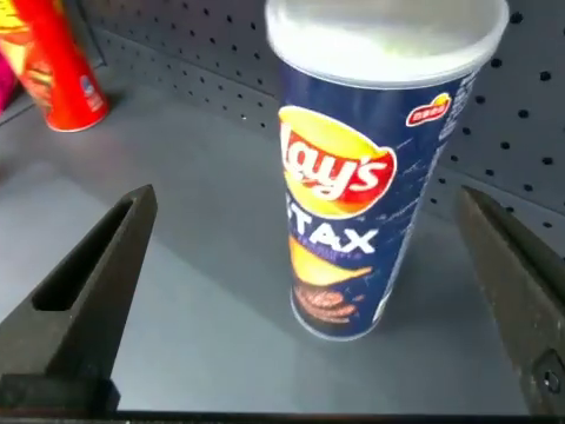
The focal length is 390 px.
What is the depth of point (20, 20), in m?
0.306
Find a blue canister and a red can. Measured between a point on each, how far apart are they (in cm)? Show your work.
Blue canister: pixel (385, 58), depth: about 9.4 cm
Red can: pixel (27, 27), depth: about 31.2 cm
Difference in the image plane: about 25.6 cm
Depth difference = 31.2 - 9.4 = 21.8 cm
Straight-line distance = sqrt(difference in the image plane^2 + depth difference^2) = sqrt(25.6^2 + 21.8^2) = 33.6 cm
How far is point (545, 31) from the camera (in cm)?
20.2
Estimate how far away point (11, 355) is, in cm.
6.7
